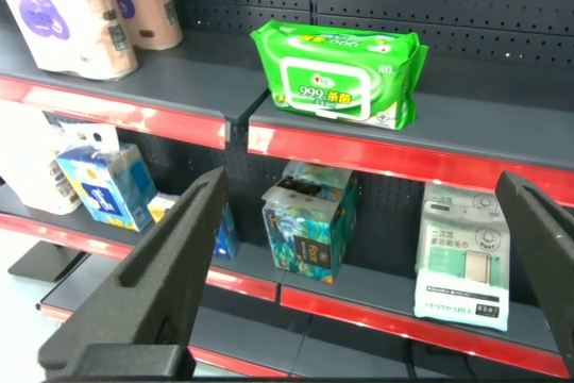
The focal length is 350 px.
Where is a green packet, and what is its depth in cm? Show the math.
Location: (342, 72)
Edge pixels: (265, 68), (416, 82)
Span in pixels = sqrt((416 - 265)**2 + (82 - 68)**2) = 152 px
Real span ~ 18.2 cm
Depth = focal length * real span / span in pixels = 350 * 18.2 / 152 = 41.9 cm
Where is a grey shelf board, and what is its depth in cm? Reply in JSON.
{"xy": [571, 120], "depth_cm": 46.3}
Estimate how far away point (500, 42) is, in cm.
57.6
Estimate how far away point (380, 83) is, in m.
0.387
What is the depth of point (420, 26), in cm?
59.2
